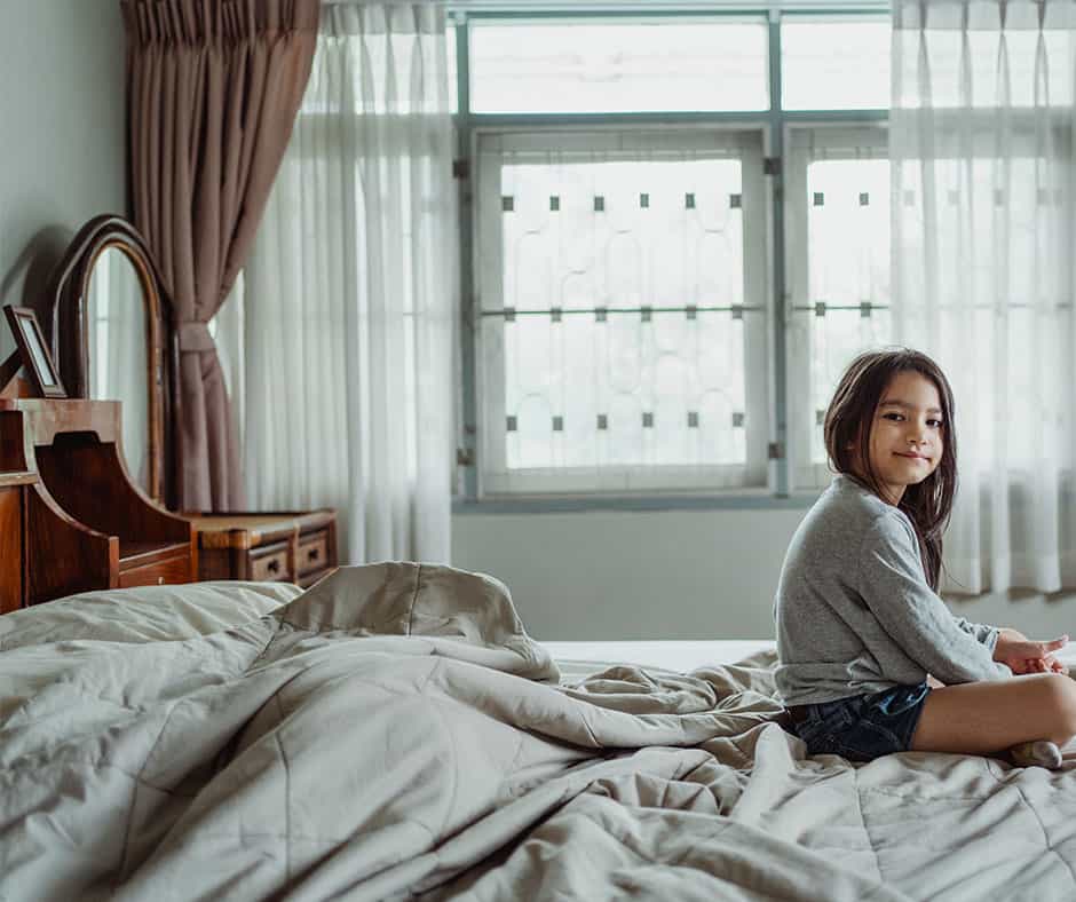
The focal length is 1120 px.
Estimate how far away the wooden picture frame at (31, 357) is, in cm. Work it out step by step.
Opposite edges: (16, 306), (52, 398)
Real span ~ 22.5 cm
Span in pixels = sqrt((52 - 16)**2 + (398 - 306)**2) = 99 px
Depth = focal length * real span / span in pixels = 1120 * 22.5 / 99 = 254.5 cm
